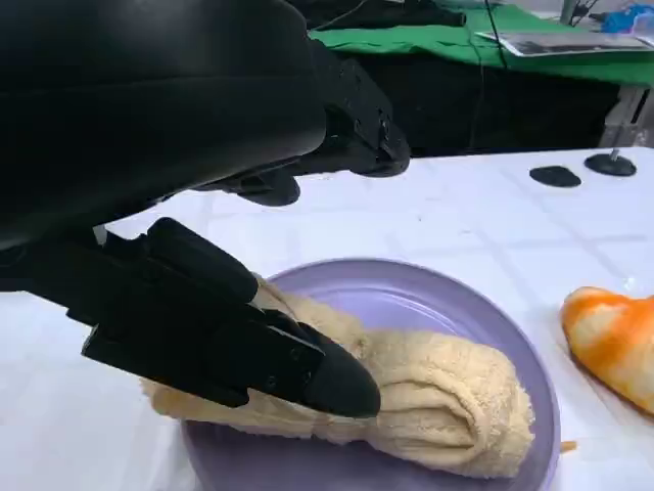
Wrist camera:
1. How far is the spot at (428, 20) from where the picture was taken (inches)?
36.5
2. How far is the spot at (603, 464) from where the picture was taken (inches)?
7.9
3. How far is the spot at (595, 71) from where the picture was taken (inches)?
27.9
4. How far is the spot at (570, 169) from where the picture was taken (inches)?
19.6
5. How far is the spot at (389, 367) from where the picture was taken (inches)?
7.0
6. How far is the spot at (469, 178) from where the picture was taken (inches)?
19.1
